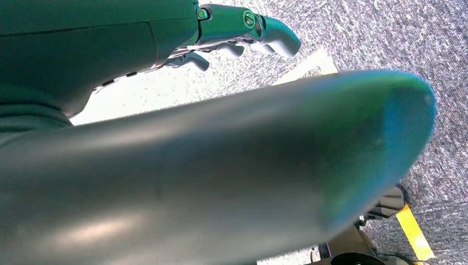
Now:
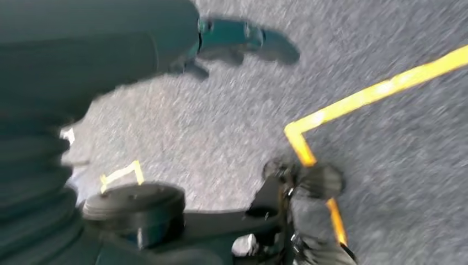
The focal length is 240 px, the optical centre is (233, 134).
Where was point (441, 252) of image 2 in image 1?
out of view
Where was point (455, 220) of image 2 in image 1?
out of view
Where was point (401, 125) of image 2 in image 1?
out of view
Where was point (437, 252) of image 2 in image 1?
out of view
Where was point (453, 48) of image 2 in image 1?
out of view
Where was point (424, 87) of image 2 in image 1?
out of view
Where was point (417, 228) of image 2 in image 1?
out of view
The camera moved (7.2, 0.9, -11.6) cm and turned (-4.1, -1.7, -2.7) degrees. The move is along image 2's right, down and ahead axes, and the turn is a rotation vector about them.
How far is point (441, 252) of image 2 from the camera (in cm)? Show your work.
Same point in image 1: out of view, so can't triangulate
Depth ≈ 52.1 cm
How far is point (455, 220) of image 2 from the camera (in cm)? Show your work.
Same point in image 1: out of view, so can't triangulate
Depth ≈ 50.4 cm
